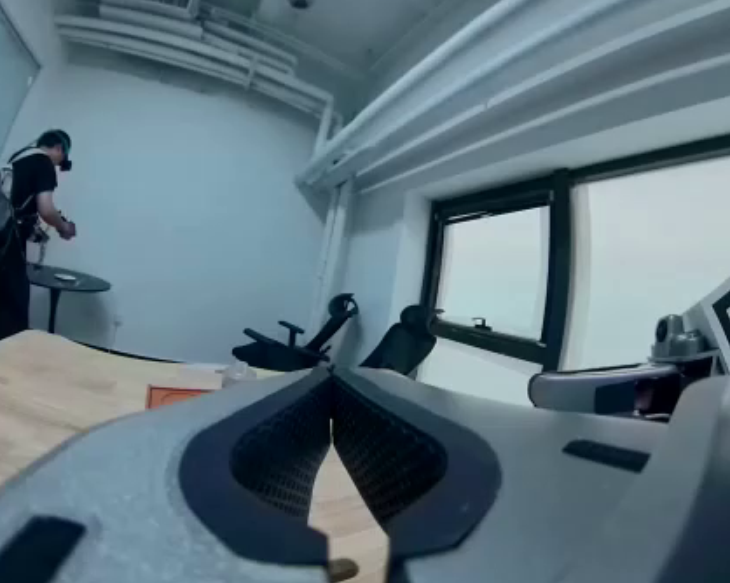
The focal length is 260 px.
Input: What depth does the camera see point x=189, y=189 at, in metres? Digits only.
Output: 1.82
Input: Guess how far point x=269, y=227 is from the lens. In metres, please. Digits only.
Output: 2.27
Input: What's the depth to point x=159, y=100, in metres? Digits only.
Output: 1.50
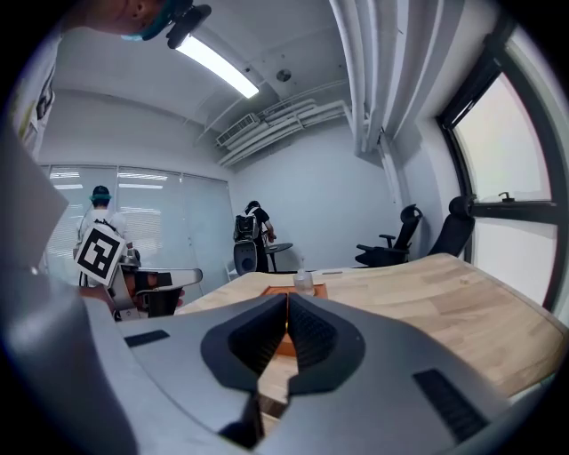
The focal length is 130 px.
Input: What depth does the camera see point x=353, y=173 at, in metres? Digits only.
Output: 1.97
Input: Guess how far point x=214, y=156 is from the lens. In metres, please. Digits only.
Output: 2.54
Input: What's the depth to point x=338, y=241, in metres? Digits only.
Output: 2.19
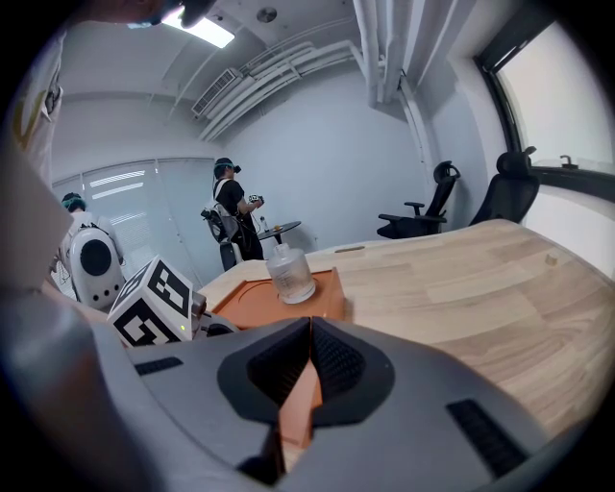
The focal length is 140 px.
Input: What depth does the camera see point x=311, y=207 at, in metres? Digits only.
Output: 2.16
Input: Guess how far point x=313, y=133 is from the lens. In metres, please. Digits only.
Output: 1.73
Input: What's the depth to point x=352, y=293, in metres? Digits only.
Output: 0.31
